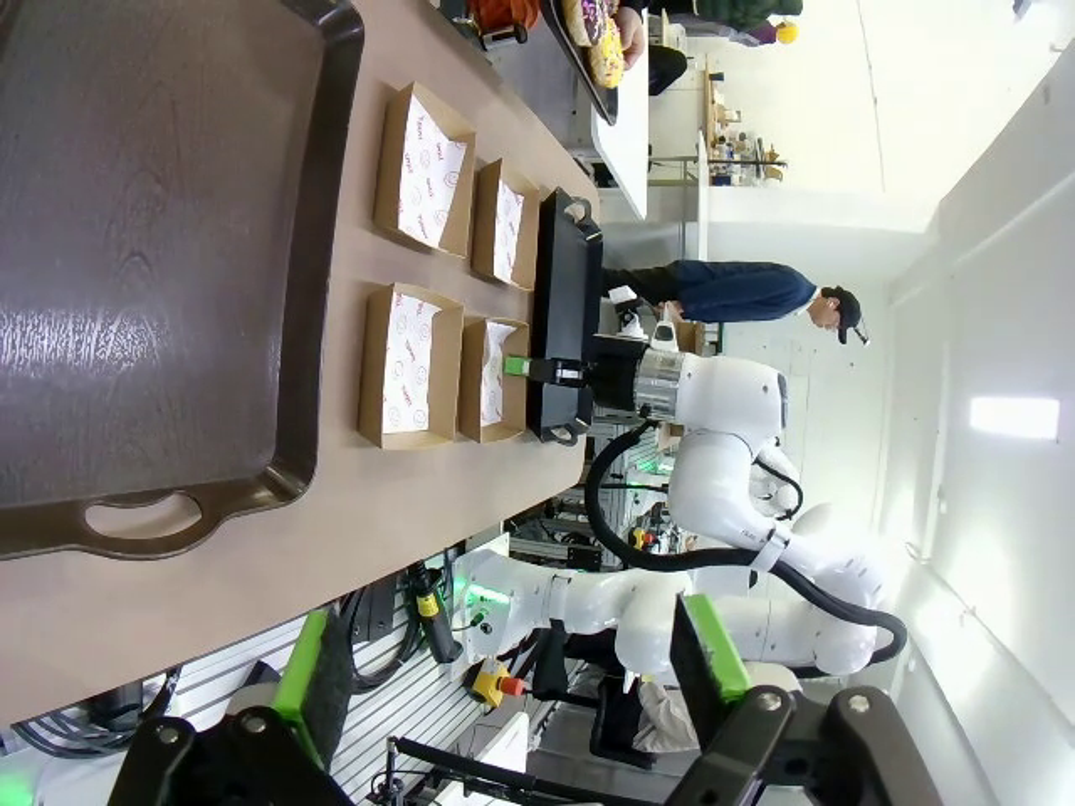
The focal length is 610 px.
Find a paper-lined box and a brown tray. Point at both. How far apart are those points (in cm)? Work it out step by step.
Paper-lined box: pixel (412, 348), depth ≈ 59.4 cm
Brown tray: pixel (173, 133), depth ≈ 29.7 cm
Offset in the image plane ≈ 14.4 cm
Depth offset = 59.4 - 29.7 = 29.7 cm
Straight-line distance = sqrt(offset in the image plane^2 + depth offset^2) = sqrt(14.4^2 + 29.7^2) = 33.0 cm
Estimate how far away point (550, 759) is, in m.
3.68
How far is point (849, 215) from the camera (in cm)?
367.9
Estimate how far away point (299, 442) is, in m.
0.42
